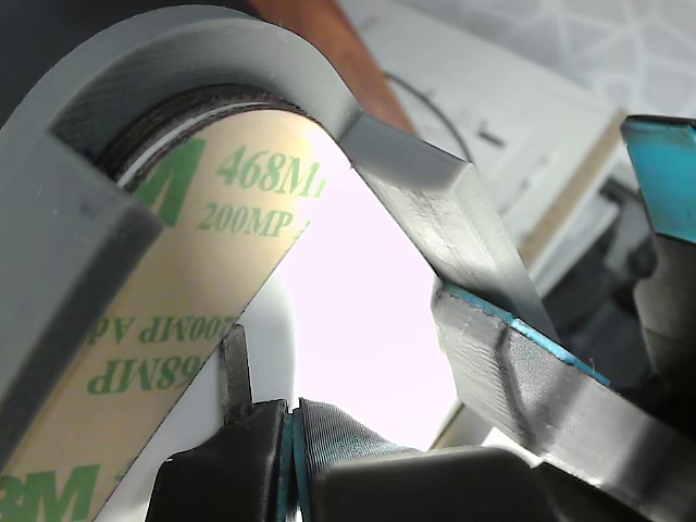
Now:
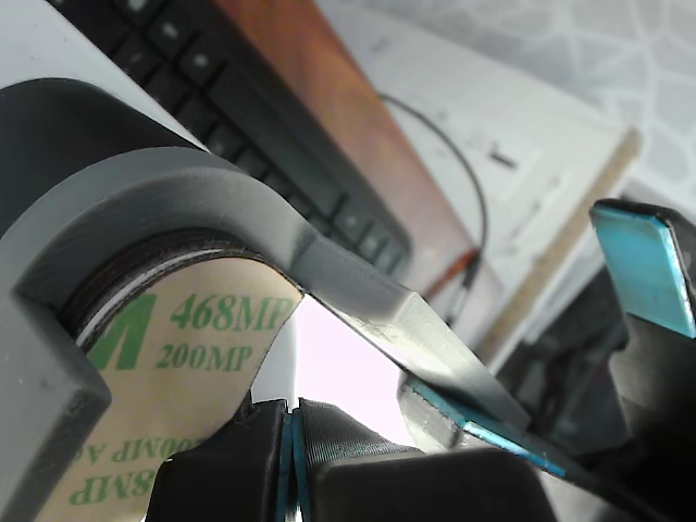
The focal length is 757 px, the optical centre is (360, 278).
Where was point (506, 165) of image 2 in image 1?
[494, 144]
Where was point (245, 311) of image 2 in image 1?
[292, 174]
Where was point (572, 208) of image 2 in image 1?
[560, 187]
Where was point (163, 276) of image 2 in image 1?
[214, 121]
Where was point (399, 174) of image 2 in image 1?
hidden
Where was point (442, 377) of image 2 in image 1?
[485, 274]
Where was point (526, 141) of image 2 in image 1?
[515, 121]
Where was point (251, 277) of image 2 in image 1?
[303, 137]
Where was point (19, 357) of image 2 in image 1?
[53, 189]
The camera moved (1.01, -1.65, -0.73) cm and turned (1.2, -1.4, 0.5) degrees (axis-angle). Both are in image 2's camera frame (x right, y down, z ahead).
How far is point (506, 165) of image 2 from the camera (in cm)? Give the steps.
Match in image 1: (494, 144)
Lens distortion: small
Without the rotation = (494, 144) rotated by (-1.2, 1.4, -0.5) degrees = (512, 158)
Disparity in y = 158 - 165 = -7 px, too small to triangulate
Estimated depth ≈ 166.2 cm
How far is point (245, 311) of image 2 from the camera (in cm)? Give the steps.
Match in image 1: (292, 174)
Lens distortion: small
Without the rotation = (292, 174) rotated by (-1.2, 1.4, -0.5) degrees = (310, 191)
Disparity in y = 191 - 311 = -120 px
Pixels from centre = 191 - 278 = -87 px
Depth = (focal length × move down - pixels from centre × move ahead) / disparity = (757 × (-1.65) - (-87) × (-0.73)) / (-120) = (-1249.05 - 63.51) / (-120) = -1312.56 / (-120) = 10.9 cm
